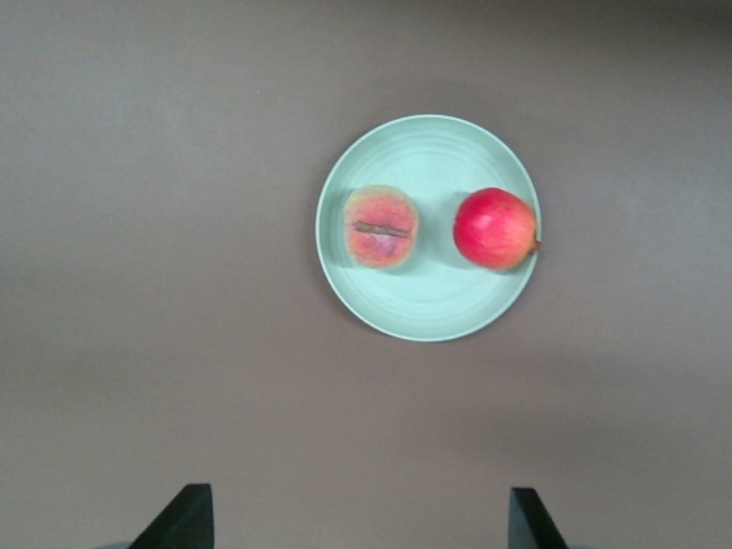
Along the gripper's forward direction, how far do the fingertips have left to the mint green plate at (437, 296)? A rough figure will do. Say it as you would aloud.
three hundred eighty-five millimetres
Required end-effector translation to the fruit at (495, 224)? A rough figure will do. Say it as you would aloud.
right: one hundred two millimetres, up: one hundred seven millimetres and forward: three hundred eleven millimetres
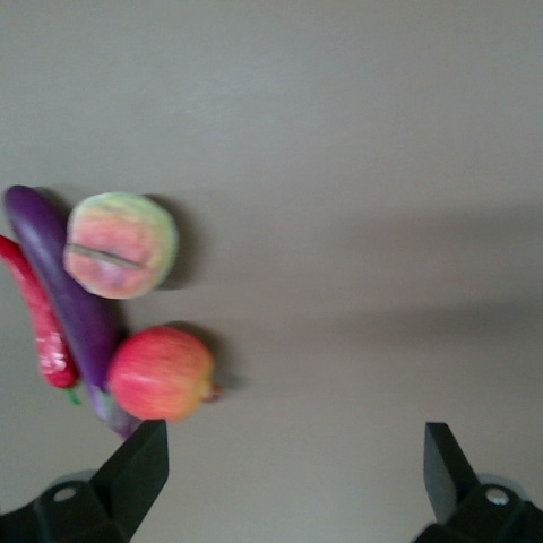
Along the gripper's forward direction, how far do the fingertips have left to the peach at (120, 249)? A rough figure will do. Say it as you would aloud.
one hundred fifty-two millimetres
